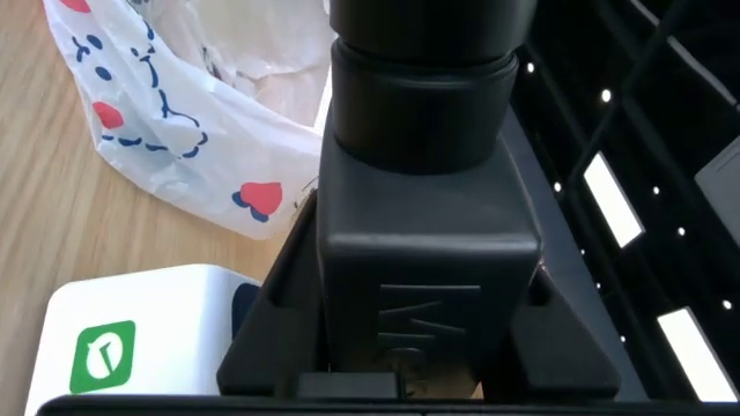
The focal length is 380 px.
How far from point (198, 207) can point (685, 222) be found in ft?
12.862

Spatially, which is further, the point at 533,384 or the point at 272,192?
the point at 272,192

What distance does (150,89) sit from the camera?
0.151 metres

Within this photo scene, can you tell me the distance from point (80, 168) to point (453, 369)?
15.1cm

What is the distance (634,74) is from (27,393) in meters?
4.229

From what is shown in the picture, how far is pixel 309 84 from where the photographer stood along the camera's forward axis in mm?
390

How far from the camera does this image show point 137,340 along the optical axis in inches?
4.17

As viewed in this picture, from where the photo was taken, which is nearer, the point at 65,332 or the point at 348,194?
the point at 348,194

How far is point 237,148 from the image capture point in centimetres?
18.1

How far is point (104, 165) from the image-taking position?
0.155 meters

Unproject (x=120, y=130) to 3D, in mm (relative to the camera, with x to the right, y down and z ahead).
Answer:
(-103, -32, 154)

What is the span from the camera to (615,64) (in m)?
3.466

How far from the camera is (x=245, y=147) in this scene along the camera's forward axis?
18.4 centimetres

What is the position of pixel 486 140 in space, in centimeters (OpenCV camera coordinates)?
(2.1, -1.2, 6.7)

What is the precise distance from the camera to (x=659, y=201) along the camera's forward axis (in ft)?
10.689

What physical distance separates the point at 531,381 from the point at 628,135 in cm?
417.8

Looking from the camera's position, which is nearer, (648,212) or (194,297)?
(194,297)

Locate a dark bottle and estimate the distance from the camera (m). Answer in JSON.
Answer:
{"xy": [422, 220], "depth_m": 0.060}
